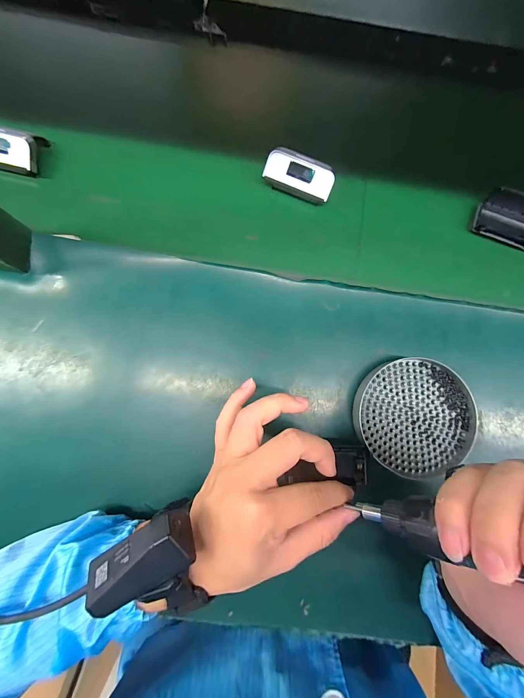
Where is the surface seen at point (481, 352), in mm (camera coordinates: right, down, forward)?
(232, 4, 305)

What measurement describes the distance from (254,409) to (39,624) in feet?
0.68

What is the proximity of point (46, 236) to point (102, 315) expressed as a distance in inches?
3.66

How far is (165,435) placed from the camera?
0.958 feet

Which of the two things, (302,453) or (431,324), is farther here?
(431,324)

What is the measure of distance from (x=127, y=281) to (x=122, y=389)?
0.364 ft

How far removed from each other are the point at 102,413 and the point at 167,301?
0.430ft

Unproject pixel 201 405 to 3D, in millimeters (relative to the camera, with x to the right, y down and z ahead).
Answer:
(-61, 57, 293)

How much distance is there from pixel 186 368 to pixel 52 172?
0.27 meters

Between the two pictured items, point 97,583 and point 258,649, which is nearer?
point 97,583

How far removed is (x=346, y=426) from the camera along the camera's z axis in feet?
0.95

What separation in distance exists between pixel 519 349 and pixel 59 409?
0.48 metres

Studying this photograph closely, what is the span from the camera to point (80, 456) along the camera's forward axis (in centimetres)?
28.8

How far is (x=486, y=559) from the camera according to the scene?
13.3 centimetres

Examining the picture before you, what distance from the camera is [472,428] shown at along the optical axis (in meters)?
0.28

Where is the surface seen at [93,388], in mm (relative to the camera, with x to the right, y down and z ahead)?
(-171, 40, 292)

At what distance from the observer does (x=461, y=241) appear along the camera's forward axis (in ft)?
1.10

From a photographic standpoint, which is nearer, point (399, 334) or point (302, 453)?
point (302, 453)

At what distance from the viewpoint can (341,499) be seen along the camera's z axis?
0.21m

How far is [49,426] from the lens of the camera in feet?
0.94

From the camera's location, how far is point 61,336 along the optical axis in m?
0.29
